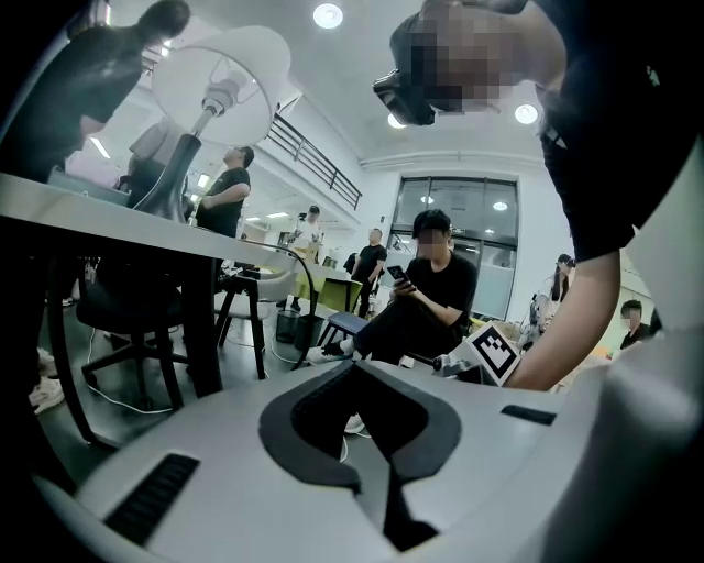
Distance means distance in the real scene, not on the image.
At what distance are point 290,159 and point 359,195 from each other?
110.05 inches

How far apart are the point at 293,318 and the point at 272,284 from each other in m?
0.72

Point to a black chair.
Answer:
(122, 320)

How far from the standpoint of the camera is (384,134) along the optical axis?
156.95 inches

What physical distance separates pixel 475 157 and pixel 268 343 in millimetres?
5824

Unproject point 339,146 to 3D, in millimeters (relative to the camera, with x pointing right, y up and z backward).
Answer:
(-396, 3872, -4014)

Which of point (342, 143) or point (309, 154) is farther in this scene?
point (342, 143)

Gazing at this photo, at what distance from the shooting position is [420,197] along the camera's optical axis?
14.695 ft

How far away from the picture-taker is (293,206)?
4487 millimetres

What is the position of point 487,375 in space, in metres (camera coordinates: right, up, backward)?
(0.133, -0.093, -0.126)

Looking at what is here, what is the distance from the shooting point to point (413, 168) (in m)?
4.28

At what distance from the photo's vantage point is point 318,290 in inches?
49.76

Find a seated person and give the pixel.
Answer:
(424, 291)

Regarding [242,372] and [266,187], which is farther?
[266,187]

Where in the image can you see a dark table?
(100, 221)

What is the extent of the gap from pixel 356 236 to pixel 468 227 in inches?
125.72

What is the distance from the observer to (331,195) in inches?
153.09

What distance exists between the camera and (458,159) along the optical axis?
3524 mm

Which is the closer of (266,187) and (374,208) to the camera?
(266,187)

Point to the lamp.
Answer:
(215, 78)

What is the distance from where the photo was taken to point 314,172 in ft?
11.76
